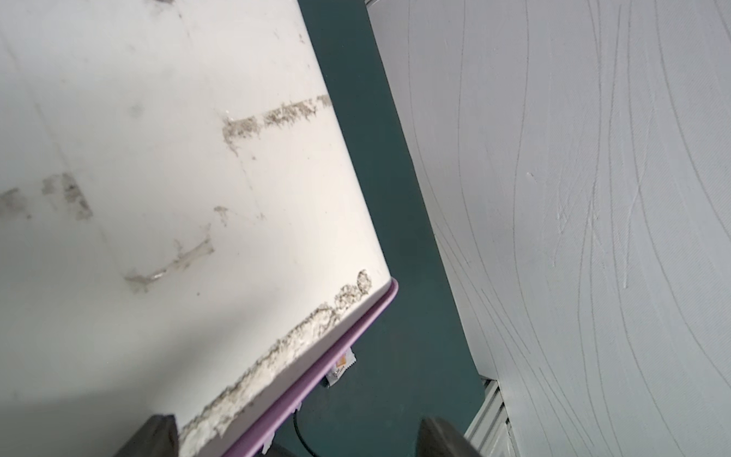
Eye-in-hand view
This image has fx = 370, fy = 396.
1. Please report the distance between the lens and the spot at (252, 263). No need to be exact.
12 centimetres
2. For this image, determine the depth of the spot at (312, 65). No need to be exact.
16 centimetres
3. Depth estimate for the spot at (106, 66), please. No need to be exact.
9 centimetres
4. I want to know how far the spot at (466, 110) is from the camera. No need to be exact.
65 centimetres
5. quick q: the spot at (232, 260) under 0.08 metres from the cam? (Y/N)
N
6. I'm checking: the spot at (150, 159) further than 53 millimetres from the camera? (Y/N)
Y
